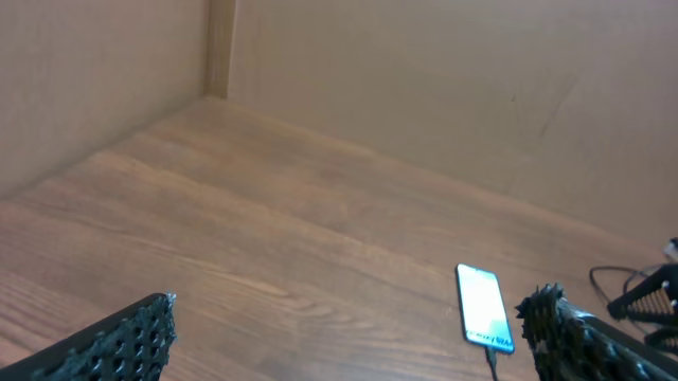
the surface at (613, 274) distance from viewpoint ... 739 millimeters
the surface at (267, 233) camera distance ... 587 millimeters
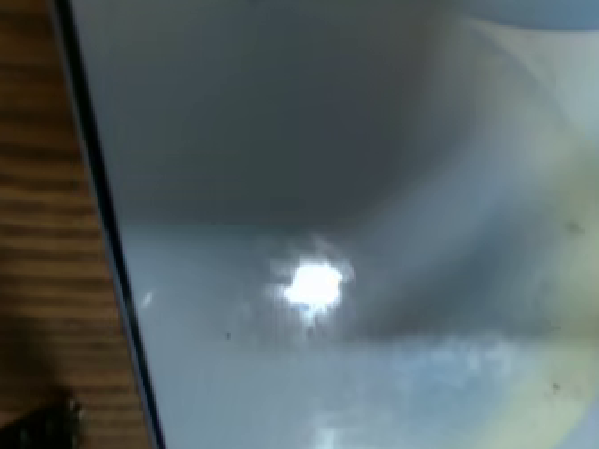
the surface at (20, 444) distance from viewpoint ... 87 millimeters
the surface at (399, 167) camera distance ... 73 millimeters
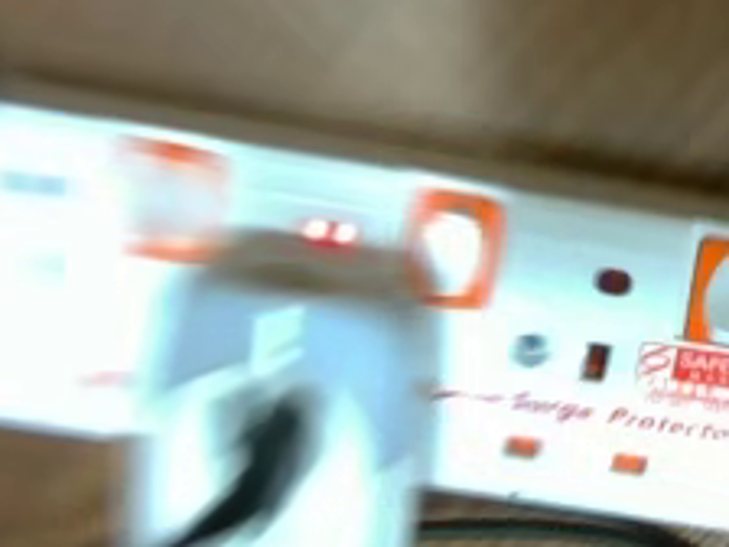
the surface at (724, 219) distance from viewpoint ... 185 millimeters
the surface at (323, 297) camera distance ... 171 millimeters
